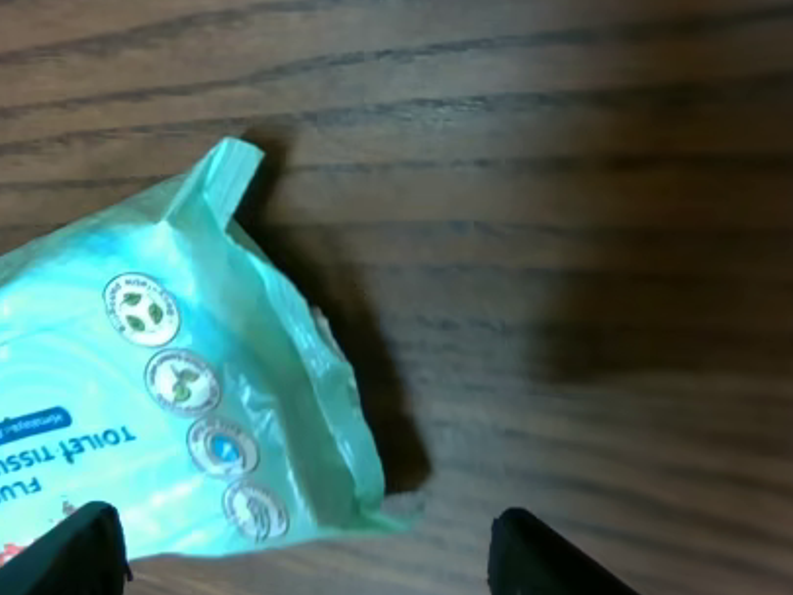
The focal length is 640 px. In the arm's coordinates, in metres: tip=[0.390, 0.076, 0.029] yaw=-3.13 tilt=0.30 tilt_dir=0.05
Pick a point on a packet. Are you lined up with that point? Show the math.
Packet: pixel (104, 406)
Going straight down, the gripper lands at: (351, 440)
Error right in the picture ~ -0.044 m
Error up in the picture ~ 0.006 m
Picture right, in the arm's axes = (cos(yaw), sin(yaw)) = (cos(-3.13), sin(-3.13)) = (-1.000, -0.012)
Picture up, in the arm's axes = (-sin(yaw), cos(yaw)) = (0.012, -1.000)
Move = error right * picture right + error up * picture up = -0.044 * (-1.000, -0.012) + 0.006 * (0.012, -1.000) = (0.044, -0.005) m
Target = tip + move = (0.390, 0.076) + (0.044, -0.005) = (0.434, 0.071) m
Distance to move = sqrt(0.044**2 + (-0.005)**2) = 0.044 m
Lined up (within 0.02 m)? 0.044 >= 0.02, so no
